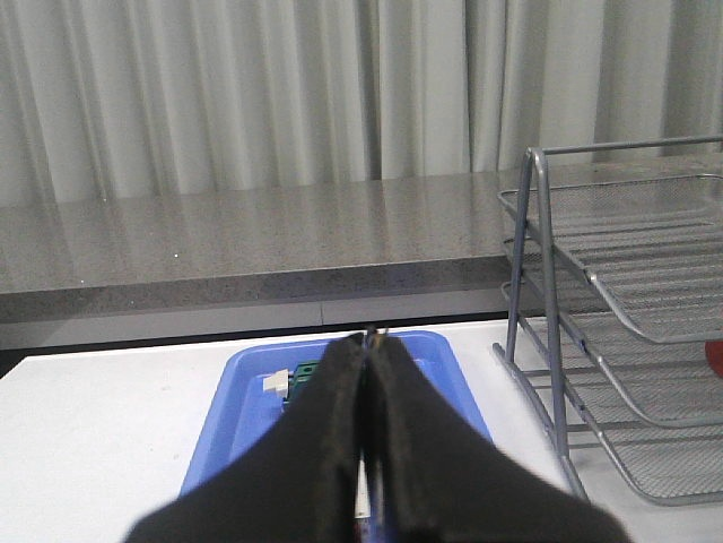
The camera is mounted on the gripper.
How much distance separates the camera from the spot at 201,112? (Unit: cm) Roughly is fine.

128

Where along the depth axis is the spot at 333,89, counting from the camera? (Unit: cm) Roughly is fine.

126

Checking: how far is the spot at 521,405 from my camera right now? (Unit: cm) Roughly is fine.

58

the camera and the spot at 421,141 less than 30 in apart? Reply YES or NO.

NO

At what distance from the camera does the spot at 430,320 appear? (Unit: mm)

783

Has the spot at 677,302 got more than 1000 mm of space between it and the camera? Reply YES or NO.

NO

